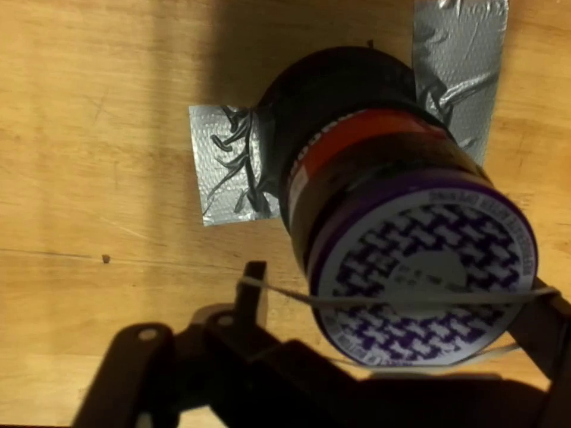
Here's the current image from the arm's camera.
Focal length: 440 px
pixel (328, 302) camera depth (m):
0.12
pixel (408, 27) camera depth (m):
0.21
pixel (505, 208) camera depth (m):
0.11
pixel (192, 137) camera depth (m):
0.23
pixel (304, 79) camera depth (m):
0.21
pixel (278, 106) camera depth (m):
0.22
